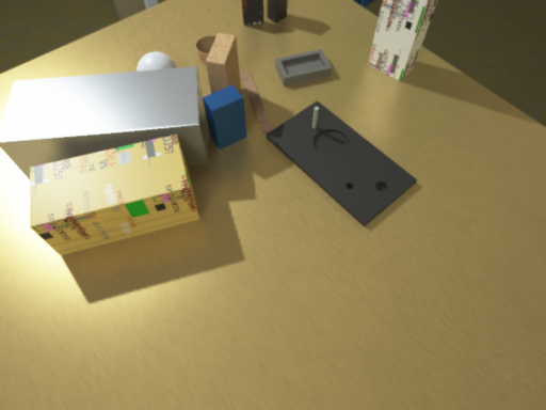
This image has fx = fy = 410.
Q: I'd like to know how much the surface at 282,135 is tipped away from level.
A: approximately 0 degrees
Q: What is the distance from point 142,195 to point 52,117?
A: approximately 15.9cm
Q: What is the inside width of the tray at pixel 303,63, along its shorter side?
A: approximately 3.0cm
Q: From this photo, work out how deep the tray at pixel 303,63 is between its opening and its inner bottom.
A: approximately 0.9cm
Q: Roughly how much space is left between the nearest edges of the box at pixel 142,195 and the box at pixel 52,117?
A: approximately 0.5cm
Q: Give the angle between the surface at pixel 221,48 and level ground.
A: approximately 0 degrees
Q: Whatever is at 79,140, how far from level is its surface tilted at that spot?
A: approximately 88 degrees
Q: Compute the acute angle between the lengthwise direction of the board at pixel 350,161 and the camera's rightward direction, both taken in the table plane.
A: approximately 49 degrees
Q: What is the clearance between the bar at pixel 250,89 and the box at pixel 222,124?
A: approximately 2.4cm
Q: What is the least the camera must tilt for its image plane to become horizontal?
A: approximately 31 degrees
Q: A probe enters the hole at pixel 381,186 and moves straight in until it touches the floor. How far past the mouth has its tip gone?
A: approximately 0.7cm
